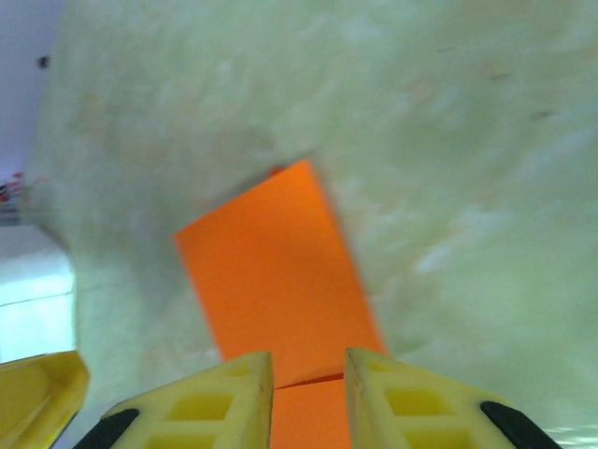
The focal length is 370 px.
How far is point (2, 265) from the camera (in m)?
0.43
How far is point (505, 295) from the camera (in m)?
0.12
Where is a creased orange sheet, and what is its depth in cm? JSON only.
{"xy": [266, 261], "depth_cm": 19.4}
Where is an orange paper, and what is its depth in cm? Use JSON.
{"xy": [308, 412], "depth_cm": 18.5}
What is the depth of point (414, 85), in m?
0.14
